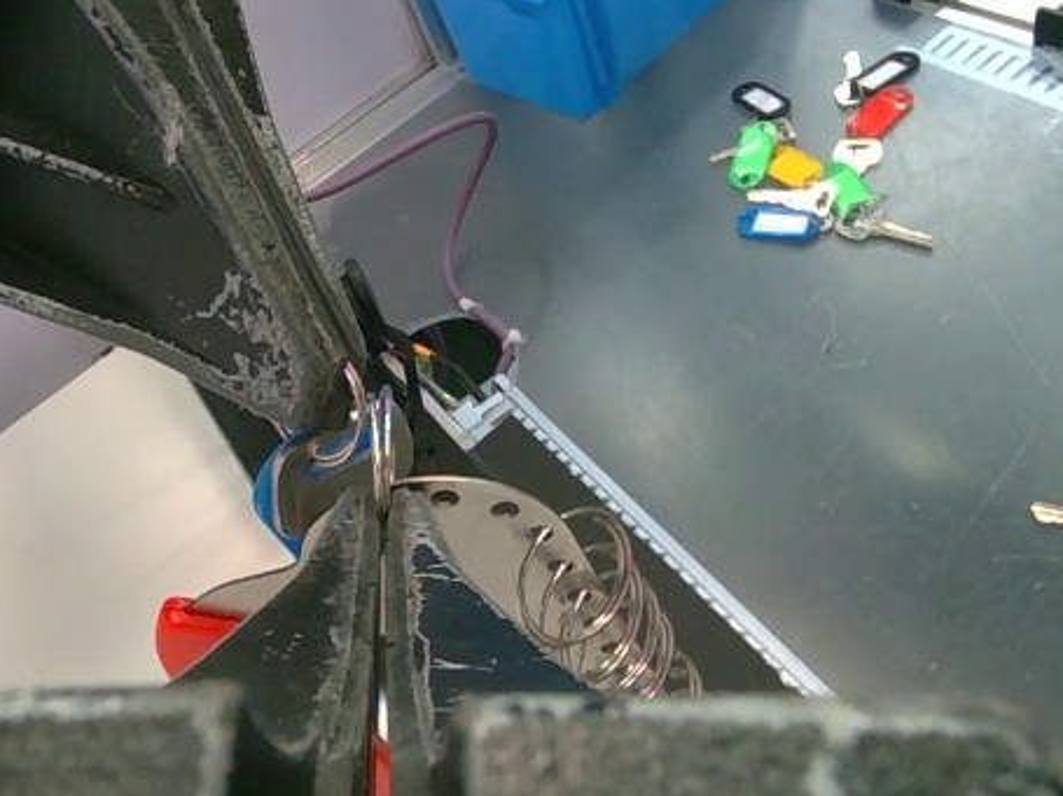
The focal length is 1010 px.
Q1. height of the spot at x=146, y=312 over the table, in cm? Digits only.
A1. 36.0

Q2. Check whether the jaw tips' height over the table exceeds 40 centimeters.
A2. No.

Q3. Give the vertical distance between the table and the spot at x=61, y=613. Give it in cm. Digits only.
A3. 0.0

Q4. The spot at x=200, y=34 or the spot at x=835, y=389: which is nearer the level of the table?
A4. spot at x=835, y=389

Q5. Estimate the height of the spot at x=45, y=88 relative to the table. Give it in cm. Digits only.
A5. 38.8

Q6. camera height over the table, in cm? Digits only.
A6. 44.6

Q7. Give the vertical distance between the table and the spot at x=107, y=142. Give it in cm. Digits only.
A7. 38.1

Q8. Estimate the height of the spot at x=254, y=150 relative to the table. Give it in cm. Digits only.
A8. 37.4

